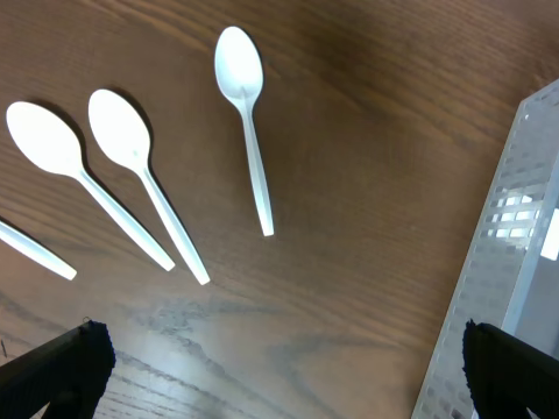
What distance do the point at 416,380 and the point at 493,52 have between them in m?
0.298

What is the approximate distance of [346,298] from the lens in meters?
0.312

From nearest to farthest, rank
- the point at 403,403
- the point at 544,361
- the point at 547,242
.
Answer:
the point at 544,361 < the point at 403,403 < the point at 547,242

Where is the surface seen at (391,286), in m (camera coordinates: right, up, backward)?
(0.094, -0.065, -0.316)

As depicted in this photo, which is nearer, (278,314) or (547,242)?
(278,314)

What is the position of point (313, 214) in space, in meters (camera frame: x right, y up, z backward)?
(0.028, -0.004, -0.313)

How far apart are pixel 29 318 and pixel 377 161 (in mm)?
302

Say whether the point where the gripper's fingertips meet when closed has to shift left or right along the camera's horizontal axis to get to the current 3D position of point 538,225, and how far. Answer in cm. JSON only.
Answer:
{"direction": "right", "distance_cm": 16.9}

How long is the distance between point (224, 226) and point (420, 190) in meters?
0.170

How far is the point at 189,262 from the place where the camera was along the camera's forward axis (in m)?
0.299

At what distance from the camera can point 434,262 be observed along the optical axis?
322mm

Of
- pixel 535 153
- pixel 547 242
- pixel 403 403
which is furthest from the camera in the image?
pixel 547 242

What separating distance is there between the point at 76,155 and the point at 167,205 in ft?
0.259

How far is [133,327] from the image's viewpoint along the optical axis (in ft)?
0.962

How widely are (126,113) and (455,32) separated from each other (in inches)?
11.57

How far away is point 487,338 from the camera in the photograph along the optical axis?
84mm

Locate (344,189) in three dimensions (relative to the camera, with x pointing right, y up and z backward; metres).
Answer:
(0.054, 0.017, -0.317)

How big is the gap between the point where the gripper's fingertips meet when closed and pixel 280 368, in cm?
22.8

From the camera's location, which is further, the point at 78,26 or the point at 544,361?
the point at 78,26

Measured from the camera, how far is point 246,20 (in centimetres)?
31.8

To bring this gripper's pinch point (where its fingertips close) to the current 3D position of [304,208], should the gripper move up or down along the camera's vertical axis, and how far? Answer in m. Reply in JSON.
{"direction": "up", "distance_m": 0.034}

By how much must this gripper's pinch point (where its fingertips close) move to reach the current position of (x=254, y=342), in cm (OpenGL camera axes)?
(-2.0, -7.3, -20.7)

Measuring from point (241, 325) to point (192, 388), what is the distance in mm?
61

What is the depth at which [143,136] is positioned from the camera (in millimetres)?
297

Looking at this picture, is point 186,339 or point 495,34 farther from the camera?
point 495,34

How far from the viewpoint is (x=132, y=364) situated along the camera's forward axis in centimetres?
29.2

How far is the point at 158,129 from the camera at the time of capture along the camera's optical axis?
0.304m
